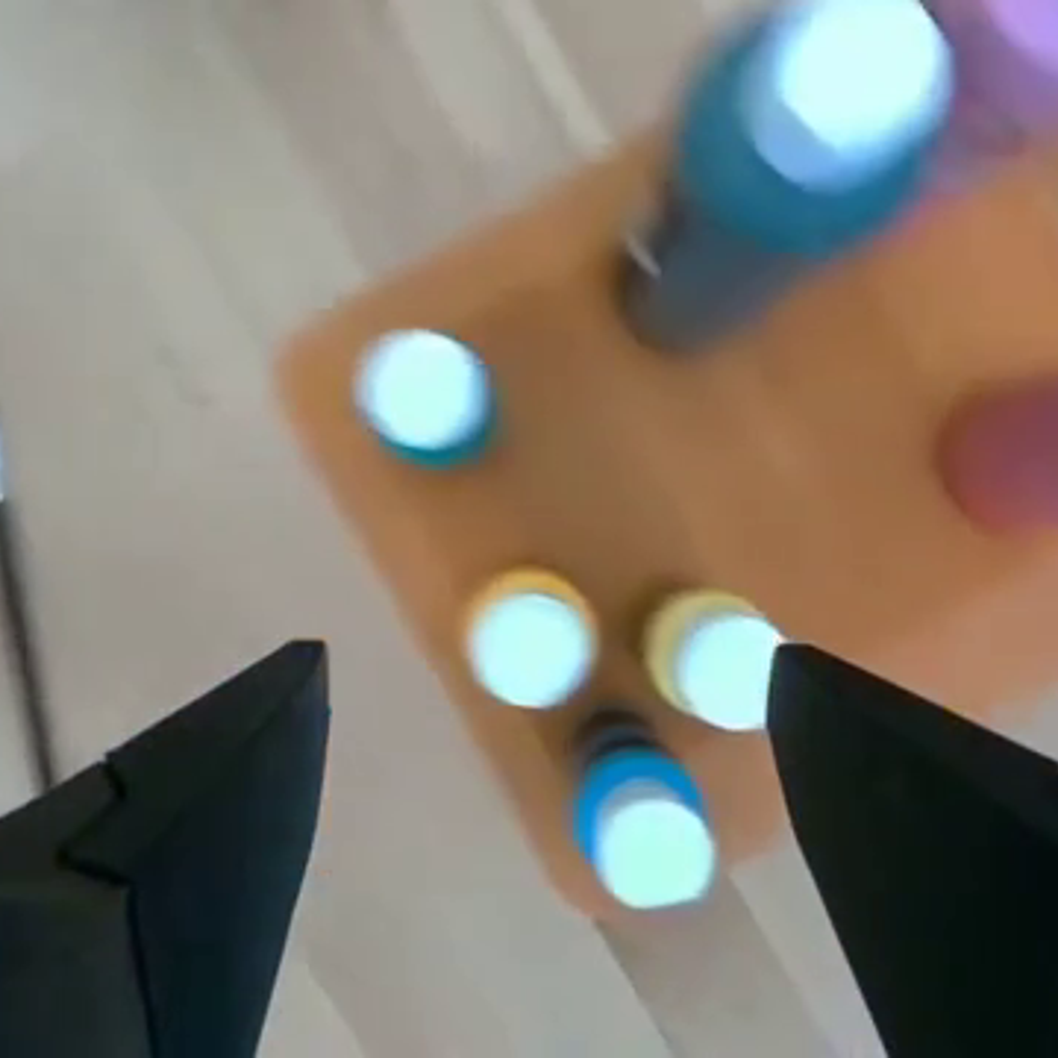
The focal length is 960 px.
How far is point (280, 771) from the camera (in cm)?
8.6
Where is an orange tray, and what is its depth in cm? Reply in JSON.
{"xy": [718, 471], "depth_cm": 31.9}
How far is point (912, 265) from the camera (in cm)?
31.4
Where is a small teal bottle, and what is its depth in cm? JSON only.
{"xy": [815, 107], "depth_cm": 15.7}
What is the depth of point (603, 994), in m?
0.326
